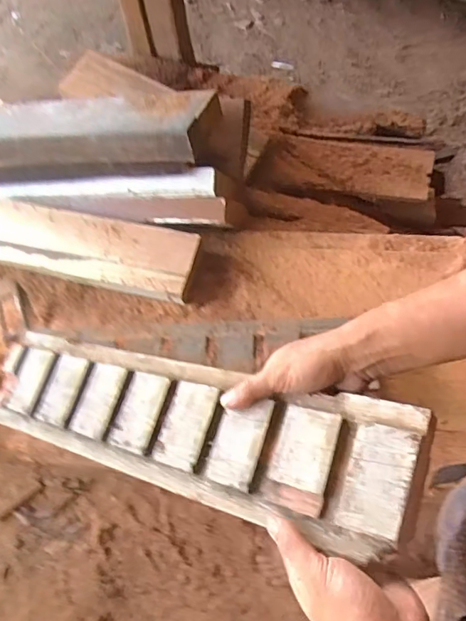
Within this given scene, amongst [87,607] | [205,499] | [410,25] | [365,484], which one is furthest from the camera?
[410,25]

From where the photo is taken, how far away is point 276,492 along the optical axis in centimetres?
44.8

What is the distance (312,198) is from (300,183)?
0.129 ft

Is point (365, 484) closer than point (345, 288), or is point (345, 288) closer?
point (365, 484)

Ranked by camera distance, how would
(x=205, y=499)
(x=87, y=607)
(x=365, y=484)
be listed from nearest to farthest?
(x=365, y=484)
(x=205, y=499)
(x=87, y=607)

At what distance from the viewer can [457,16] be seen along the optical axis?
2153 millimetres

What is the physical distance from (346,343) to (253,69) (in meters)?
1.932

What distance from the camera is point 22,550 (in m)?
1.285

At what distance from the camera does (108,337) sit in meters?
0.780

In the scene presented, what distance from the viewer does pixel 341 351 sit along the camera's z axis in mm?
461

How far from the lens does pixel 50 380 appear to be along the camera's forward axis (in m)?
0.662

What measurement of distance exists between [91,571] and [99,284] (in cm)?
81.0

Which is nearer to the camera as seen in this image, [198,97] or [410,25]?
[198,97]

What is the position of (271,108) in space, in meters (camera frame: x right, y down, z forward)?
(0.081, -0.427, 1.112)

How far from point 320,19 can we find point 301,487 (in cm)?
224.4

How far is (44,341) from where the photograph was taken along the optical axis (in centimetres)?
71.9

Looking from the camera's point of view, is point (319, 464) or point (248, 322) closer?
point (319, 464)

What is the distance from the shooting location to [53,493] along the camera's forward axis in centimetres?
133.1

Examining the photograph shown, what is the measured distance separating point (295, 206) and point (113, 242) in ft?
1.165

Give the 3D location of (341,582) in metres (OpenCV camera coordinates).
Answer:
(0.080, 0.200, 0.375)

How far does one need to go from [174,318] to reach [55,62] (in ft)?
6.003

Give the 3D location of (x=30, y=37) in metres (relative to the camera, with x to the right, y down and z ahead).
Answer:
(-0.860, -1.156, 2.241)

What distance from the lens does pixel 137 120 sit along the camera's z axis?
0.806m
